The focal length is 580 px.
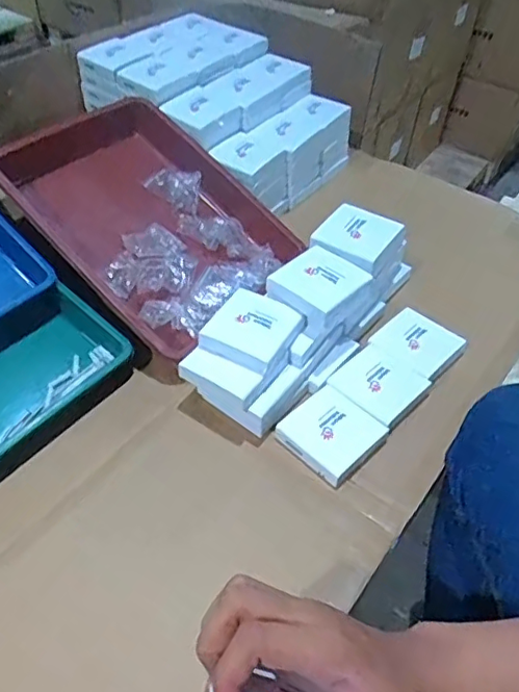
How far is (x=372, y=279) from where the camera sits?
66.0 centimetres

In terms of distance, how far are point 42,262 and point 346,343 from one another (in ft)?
1.210

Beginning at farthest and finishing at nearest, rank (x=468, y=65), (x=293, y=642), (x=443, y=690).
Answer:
(x=468, y=65), (x=443, y=690), (x=293, y=642)

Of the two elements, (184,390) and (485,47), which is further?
(485,47)

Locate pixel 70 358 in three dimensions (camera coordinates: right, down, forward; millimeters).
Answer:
(-219, 15, 663)

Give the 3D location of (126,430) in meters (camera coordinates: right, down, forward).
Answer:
(-0.144, 0.091, 0.623)

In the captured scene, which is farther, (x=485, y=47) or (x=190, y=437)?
(x=485, y=47)

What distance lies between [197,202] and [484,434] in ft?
1.557

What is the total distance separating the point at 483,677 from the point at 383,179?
2.668 feet

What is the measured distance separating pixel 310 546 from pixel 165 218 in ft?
1.491

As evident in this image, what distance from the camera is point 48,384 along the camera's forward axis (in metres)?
0.639

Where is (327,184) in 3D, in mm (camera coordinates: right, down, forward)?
(122, -291, 1049)

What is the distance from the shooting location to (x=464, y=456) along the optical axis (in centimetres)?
57.8

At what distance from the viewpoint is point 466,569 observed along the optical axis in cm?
58.4

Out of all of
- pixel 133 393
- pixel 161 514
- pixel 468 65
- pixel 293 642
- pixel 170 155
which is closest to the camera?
pixel 293 642

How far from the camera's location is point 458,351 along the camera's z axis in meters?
0.697

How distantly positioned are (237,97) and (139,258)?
29.2cm

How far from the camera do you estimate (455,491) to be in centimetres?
58.5

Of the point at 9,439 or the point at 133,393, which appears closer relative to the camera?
the point at 9,439

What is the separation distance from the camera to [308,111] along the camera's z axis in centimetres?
88.4

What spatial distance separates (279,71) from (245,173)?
0.206 m

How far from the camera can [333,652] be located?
307 millimetres

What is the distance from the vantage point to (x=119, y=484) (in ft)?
1.958
